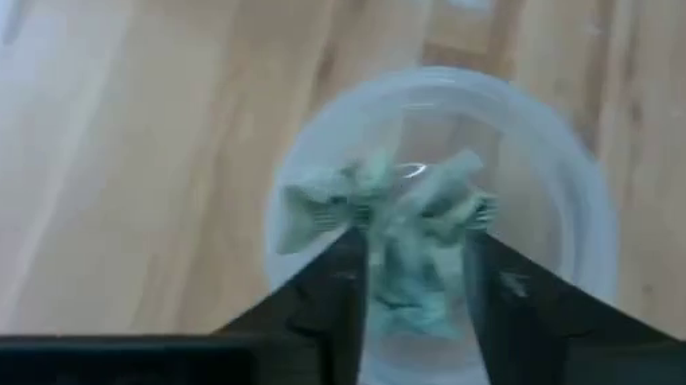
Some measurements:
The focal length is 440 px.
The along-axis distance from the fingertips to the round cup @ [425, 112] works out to 0.10 m.
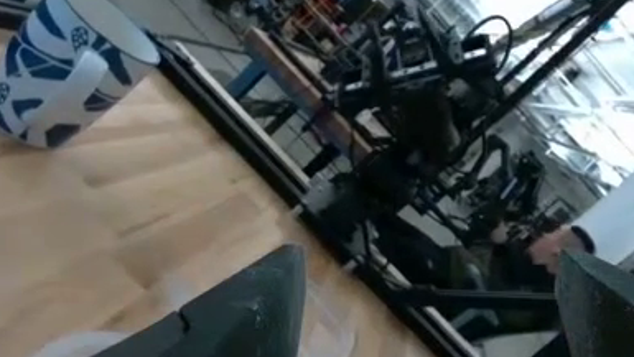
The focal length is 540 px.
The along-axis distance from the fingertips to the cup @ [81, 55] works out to 0.28 m.
